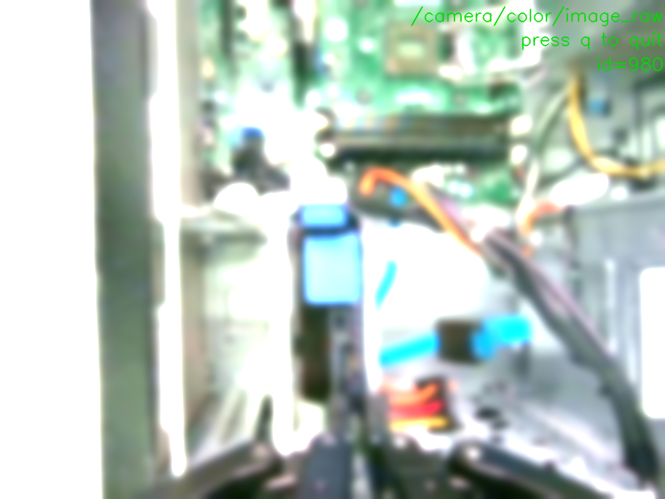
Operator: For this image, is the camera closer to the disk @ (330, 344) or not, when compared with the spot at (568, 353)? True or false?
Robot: true
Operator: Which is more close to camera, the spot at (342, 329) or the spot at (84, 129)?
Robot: the spot at (342, 329)
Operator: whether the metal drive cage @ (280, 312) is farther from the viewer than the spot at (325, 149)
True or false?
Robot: false
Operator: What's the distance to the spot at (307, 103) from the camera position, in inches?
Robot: approx. 12.1 inches
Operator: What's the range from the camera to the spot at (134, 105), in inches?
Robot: approx. 5.7 inches
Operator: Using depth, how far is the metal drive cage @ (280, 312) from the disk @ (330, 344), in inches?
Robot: approx. 1.0 inches
